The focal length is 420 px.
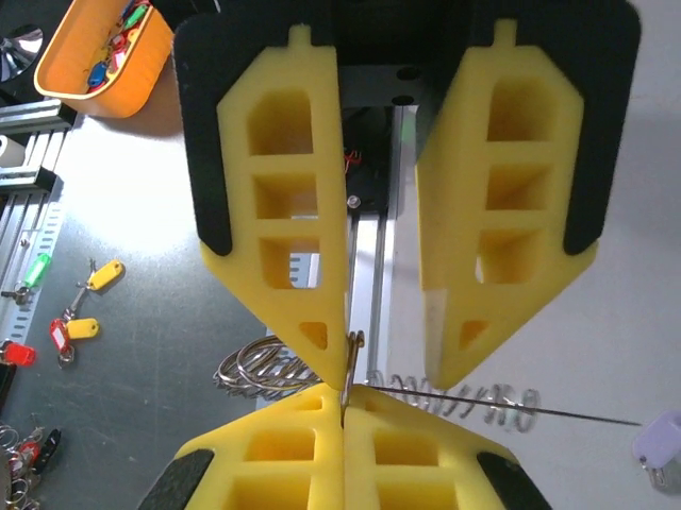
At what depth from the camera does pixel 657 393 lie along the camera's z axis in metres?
0.321

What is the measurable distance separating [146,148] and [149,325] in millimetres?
251

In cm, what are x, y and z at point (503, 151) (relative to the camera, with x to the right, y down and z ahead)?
(2.7, -1.7, 6.8)

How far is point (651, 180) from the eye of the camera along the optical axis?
371 mm

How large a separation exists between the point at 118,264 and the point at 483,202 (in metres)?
0.534

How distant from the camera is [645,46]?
0.411 m

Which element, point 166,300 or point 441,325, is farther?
point 166,300

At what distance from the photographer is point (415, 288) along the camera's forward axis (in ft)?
1.318

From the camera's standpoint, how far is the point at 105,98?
0.544 metres

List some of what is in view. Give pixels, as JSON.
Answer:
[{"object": "thin grey-silver wire keyring", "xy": [596, 420]}]

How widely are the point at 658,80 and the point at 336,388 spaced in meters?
0.481

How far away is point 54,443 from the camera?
1.502 feet

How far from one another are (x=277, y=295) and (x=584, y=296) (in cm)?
36.0

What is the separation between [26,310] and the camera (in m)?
0.538

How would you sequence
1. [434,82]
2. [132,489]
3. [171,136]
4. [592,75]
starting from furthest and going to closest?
[171,136] > [132,489] > [434,82] > [592,75]

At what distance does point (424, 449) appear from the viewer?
72mm

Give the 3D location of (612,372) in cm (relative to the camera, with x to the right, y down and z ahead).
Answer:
(22.1, 9.5, 33.3)

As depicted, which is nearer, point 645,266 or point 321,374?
point 321,374
